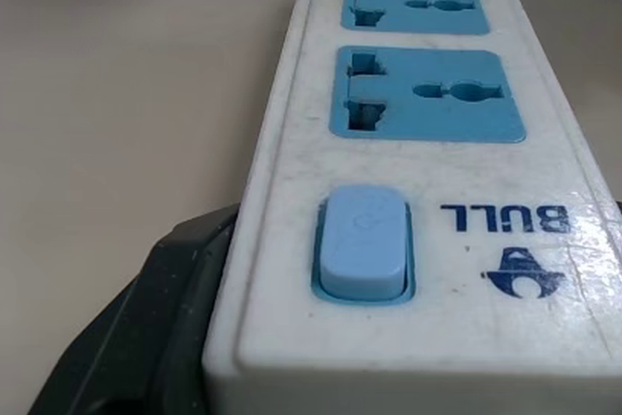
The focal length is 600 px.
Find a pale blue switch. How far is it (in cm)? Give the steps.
Pixel: (365, 244)
Endpoints: (320, 243), (407, 243)
Span in the image = 407 - 320 = 87 px
Real span ≈ 1.1 cm
Distance = focal length * real span / span in the image = 600 * 1.1 / 87 = 7.6 cm
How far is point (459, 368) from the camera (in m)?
0.067
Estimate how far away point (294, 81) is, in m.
0.116
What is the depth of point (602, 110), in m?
0.184
